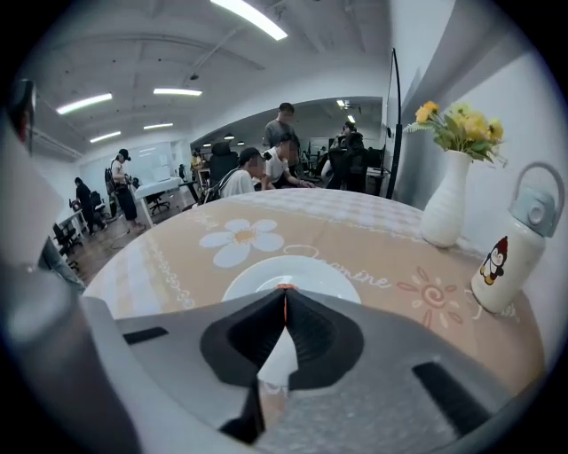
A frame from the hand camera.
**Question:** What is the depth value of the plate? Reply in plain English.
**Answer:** The plate has a depth from the camera of 16.3 cm.

